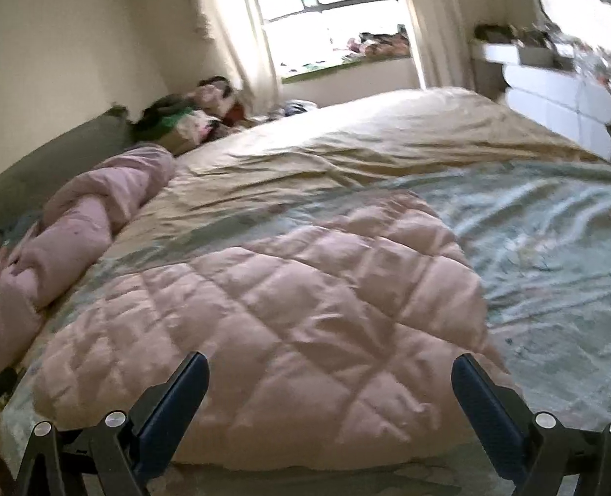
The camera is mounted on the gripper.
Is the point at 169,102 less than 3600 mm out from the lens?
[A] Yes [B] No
A
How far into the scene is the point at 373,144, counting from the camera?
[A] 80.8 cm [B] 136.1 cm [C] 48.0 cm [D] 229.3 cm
A
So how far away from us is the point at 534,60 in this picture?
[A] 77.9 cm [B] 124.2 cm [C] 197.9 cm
B
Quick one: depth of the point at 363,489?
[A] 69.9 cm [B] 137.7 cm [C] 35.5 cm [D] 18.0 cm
D
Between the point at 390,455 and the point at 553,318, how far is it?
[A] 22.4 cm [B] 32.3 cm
A
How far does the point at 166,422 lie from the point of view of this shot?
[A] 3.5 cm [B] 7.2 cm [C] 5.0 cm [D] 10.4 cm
B
